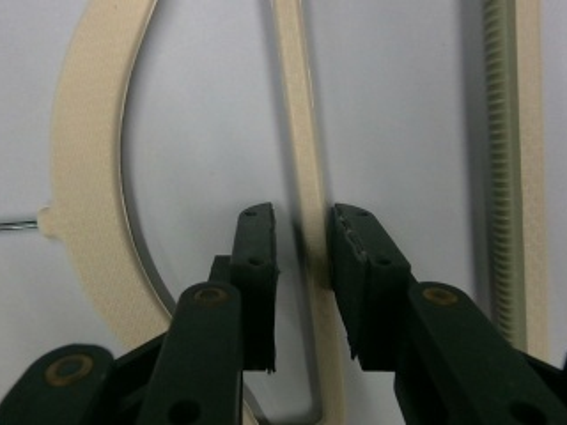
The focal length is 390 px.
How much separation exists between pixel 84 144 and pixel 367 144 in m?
0.07

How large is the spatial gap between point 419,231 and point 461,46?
0.05 m

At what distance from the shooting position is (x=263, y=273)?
0.231 feet

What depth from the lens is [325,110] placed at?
88 millimetres

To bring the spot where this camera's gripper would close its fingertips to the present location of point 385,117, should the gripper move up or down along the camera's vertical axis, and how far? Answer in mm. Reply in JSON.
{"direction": "up", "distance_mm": 33}

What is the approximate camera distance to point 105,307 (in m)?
0.09

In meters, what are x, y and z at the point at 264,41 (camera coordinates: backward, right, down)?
(-0.083, -0.004, -0.037)

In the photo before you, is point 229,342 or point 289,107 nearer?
point 229,342

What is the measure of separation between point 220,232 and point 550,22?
0.312 feet

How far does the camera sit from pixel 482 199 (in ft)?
0.32

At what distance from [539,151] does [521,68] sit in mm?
19

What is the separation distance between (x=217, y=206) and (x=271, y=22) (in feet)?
0.14

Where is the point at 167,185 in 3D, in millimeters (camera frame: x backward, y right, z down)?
(-88, -27, -6)

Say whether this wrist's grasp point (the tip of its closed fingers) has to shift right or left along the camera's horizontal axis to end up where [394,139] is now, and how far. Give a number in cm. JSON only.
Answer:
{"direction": "right", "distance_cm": 2.4}

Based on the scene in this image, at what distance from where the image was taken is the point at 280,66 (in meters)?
0.08

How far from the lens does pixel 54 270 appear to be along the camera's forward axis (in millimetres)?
89

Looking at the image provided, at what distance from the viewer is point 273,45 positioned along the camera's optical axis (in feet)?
0.27

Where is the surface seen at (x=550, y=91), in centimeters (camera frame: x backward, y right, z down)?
(-10.1, 6.9, -3.1)

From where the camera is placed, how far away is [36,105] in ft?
0.27

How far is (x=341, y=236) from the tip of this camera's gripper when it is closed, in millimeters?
31

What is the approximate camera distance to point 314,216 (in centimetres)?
8.9

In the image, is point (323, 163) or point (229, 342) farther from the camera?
point (323, 163)

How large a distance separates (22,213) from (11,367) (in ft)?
0.14

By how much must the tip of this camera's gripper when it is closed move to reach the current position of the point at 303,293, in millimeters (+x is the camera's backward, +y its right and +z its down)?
(18, 0, 11)

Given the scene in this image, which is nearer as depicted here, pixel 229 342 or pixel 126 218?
pixel 229 342
